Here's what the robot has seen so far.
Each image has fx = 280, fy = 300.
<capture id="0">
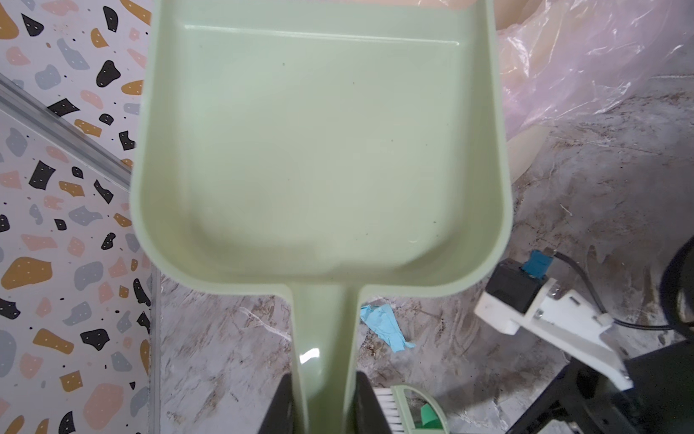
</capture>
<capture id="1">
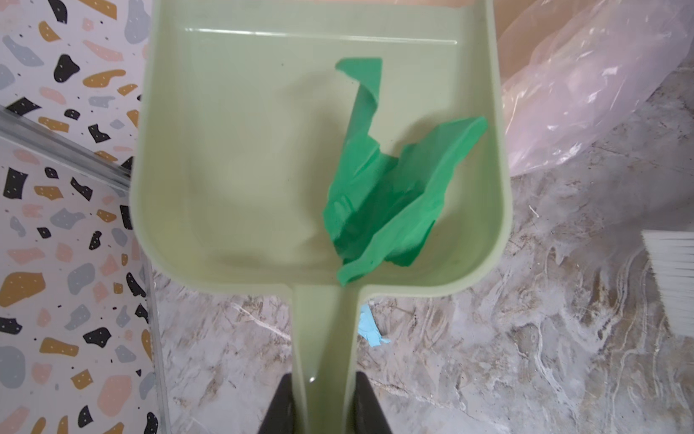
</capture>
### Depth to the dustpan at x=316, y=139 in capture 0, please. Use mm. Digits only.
114

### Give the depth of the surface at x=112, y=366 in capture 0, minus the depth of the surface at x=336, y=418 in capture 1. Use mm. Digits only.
339

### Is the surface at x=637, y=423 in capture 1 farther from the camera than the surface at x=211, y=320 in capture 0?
nope

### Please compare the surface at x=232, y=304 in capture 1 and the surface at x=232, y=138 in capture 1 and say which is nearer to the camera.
surface at x=232, y=138 in capture 1

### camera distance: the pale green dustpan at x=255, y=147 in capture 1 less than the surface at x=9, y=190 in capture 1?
yep

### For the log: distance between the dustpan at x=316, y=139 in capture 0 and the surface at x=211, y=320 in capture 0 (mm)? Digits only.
420

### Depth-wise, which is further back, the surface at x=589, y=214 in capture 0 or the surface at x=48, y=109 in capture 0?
surface at x=48, y=109 in capture 0

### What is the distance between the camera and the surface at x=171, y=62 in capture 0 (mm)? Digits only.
105

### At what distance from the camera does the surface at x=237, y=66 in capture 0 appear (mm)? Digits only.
114

